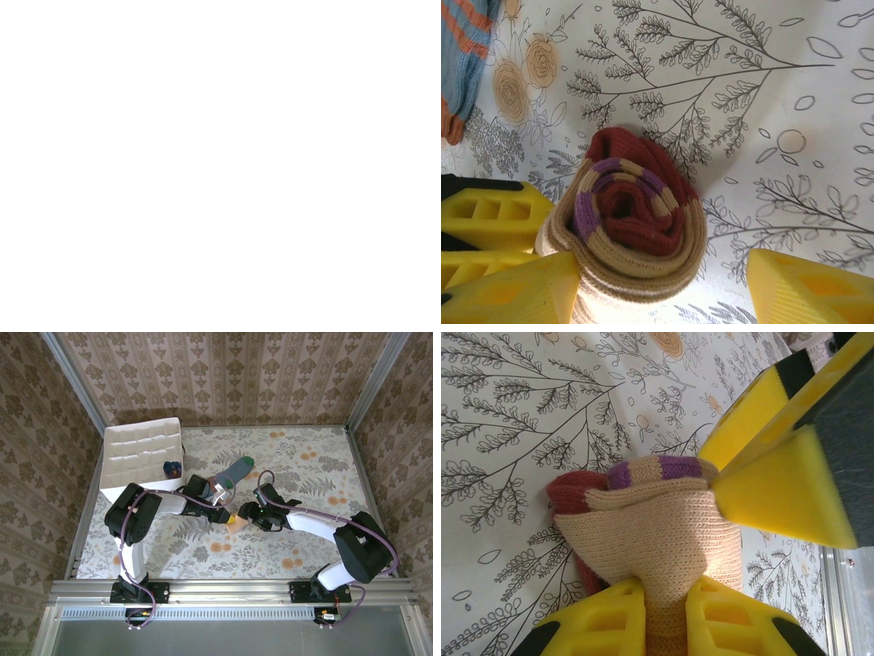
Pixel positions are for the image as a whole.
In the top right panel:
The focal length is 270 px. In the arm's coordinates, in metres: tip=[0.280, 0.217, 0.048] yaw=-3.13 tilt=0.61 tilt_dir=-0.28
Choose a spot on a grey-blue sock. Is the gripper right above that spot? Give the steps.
Grey-blue sock: pixel (461, 54)
Going straight down, the gripper lands at: (666, 258)
Error right in the image ≈ -0.162 m
Error up in the image ≈ 0.083 m
Image right, in the arm's axes = (cos(yaw), sin(yaw)) = (cos(-3.13), sin(-3.13)) = (-1.000, -0.012)
Image up, in the arm's axes = (-sin(yaw), cos(yaw)) = (0.012, -1.000)
Move = error right · image right + error up · image up = -0.162 · (-1.000, -0.012) + 0.083 · (0.012, -1.000) = (0.163, -0.081) m
Goal = tip + move = (0.280, 0.217) + (0.163, -0.081) = (0.443, 0.136) m
Length of the move = √(0.163² + (-0.081)²) = 0.182 m
Lined up (within 0.02 m)? 0.182 ≥ 0.02, so no
